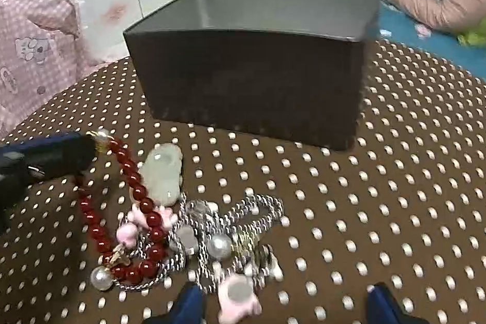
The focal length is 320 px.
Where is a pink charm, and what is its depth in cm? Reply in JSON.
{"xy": [236, 303], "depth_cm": 12.4}
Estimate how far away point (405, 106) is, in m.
0.207
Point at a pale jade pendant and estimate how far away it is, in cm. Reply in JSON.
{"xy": [166, 176], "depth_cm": 16.4}
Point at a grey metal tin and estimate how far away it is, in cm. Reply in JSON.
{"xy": [254, 78], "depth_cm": 15.8}
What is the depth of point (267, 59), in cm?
14.6
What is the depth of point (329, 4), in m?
0.160
